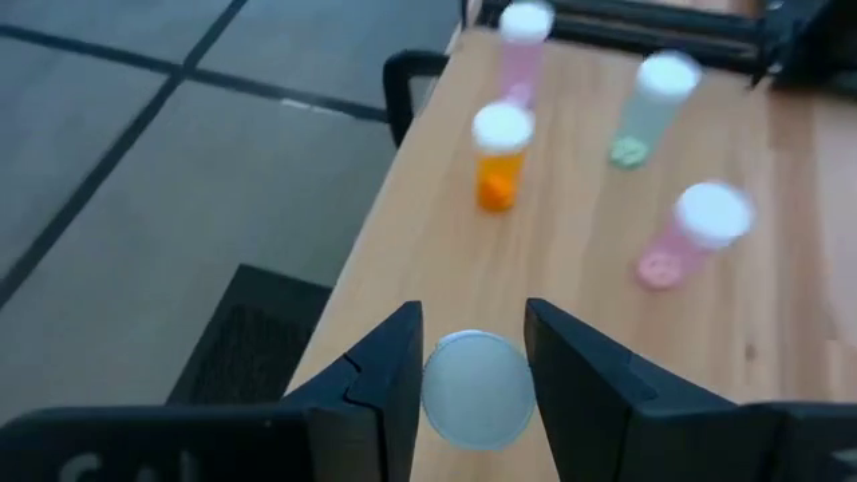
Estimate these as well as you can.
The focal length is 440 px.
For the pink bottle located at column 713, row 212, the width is 1 inch.
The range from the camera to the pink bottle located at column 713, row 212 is 7 inches.
